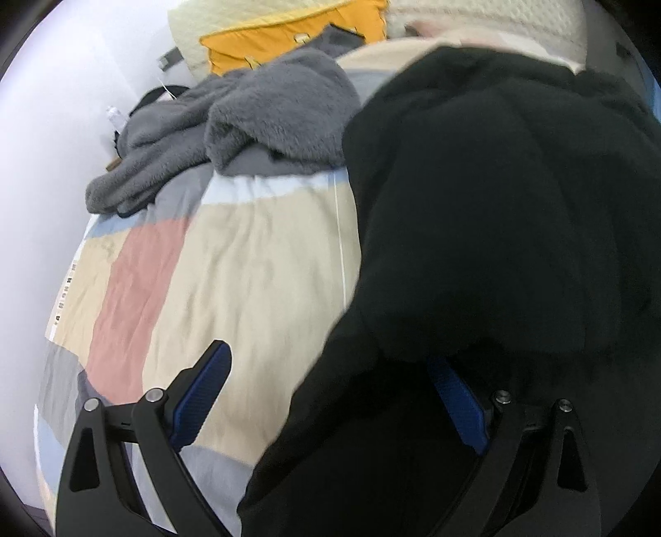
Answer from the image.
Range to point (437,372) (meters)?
Roughly 0.096 m
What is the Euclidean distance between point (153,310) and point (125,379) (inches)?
Roughly 3.1 in
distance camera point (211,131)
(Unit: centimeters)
Roughly 25.7 cm
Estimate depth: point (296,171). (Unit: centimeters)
Roughly 25.3 cm
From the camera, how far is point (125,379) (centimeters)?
Roughly 17.3 cm
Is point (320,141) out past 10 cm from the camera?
Yes
